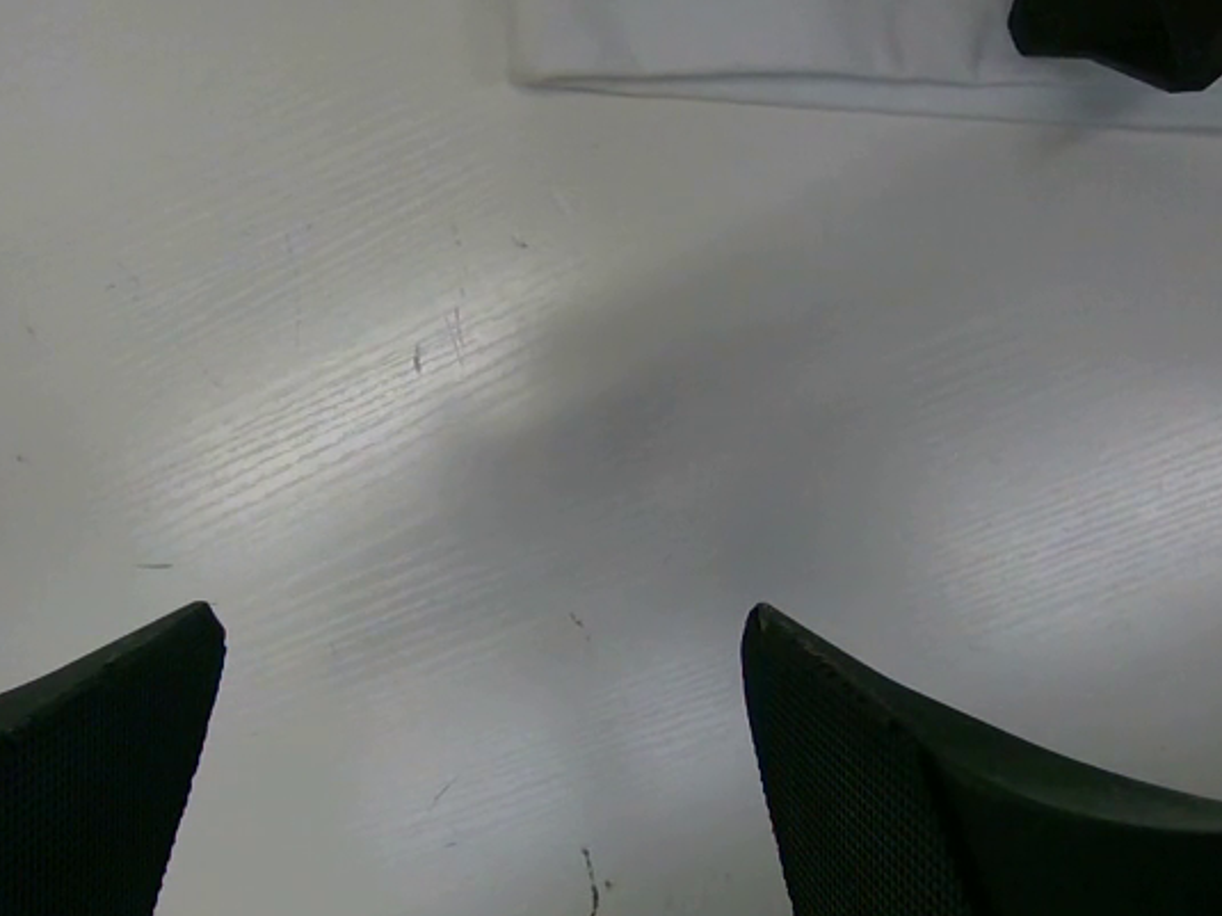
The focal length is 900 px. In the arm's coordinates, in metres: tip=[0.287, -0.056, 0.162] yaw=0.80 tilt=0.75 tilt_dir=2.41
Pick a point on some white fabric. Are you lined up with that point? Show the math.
White fabric: at (814, 33)
Where the gripper would land if lowered vertically: (514, 506)
Gap right in the picture ≈ 0.089 m
Gap up in the picture ≈ 0.146 m
Picture right, in the arm's axes = (cos(yaw), sin(yaw)) = (cos(0.80), sin(0.80)) = (0.697, 0.717)
Picture up, in the arm's axes = (-sin(yaw), cos(yaw)) = (-0.717, 0.697)
Move = gap right × picture right + gap up × picture up = 0.089 × (0.697, 0.717) + 0.146 × (-0.717, 0.697) = (-0.043, 0.166) m
Goal = tip + move = (0.287, -0.056) + (-0.043, 0.166) = (0.244, 0.110) m
Length of the move = √((-0.043)² + 0.166²) = 0.171 m
Lined up (within 0.02 m)? 0.171 ≥ 0.02, so no
